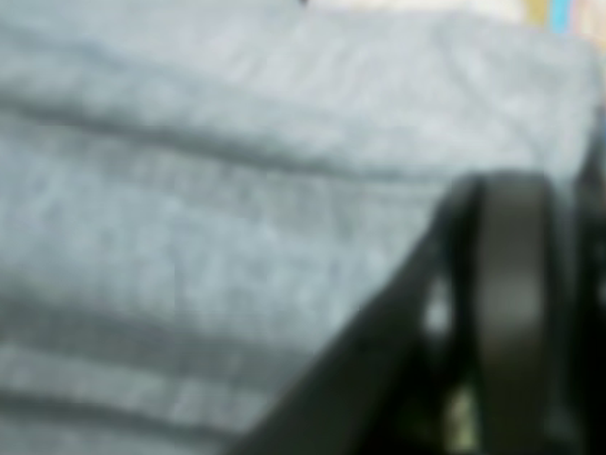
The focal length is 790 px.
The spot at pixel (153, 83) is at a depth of 183mm.
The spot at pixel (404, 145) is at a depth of 171mm.
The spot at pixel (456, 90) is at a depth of 173mm.
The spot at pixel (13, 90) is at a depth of 184mm.
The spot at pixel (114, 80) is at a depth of 183mm.
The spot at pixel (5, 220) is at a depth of 180mm.
